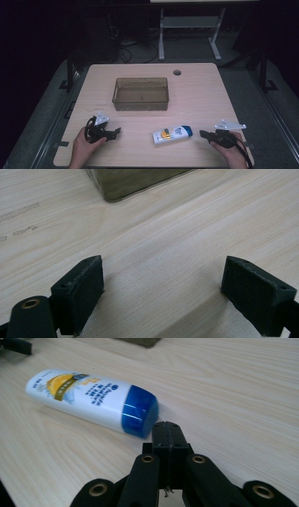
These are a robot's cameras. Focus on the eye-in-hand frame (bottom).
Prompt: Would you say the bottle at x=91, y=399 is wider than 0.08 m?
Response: No

